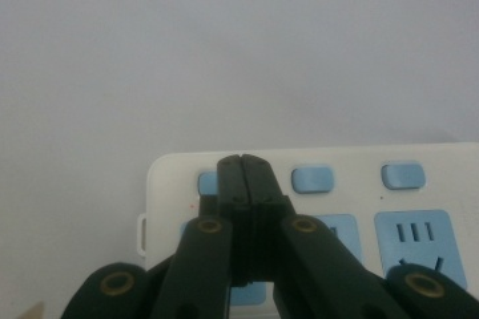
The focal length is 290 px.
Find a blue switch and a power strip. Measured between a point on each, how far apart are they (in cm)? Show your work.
Blue switch: pixel (402, 174), depth: about 13.0 cm
Power strip: pixel (402, 197), depth: about 12.9 cm
Offset in the image plane: about 1.0 cm
Depth offset = 13.0 - 12.9 = 0.1 cm
Total distance = sqrt(offset in the image plane^2 + depth offset^2) = sqrt(1.0^2 + 0.1^2) = 1.0 cm
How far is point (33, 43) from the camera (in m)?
0.18
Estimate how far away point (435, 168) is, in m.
0.13
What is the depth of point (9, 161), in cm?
16.0
